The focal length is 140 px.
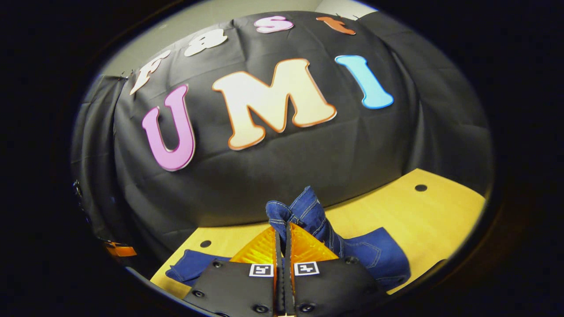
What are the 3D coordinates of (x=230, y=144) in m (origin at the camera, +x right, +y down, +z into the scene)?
(-0.145, -0.054, 0.368)

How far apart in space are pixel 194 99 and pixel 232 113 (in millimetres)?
159

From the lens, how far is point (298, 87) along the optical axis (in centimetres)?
34.1

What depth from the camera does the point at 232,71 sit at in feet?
1.075

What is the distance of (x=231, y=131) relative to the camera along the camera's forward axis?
0.361 meters

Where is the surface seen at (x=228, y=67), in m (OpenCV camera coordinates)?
(-0.174, -0.341, 0.326)

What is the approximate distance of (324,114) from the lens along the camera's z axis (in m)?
0.358

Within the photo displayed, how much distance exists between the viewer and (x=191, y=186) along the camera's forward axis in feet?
1.294

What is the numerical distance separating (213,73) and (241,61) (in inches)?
3.90

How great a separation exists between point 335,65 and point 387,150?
371 mm

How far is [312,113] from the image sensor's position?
0.356 meters

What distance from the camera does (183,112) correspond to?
0.340 metres

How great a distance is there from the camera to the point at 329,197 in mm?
416

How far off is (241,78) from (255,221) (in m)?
0.512

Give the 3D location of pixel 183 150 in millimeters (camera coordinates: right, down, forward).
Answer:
(-317, -42, 365)

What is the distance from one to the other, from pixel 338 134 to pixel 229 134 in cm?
30.6

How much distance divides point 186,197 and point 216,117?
0.331m

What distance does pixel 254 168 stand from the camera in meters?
0.386
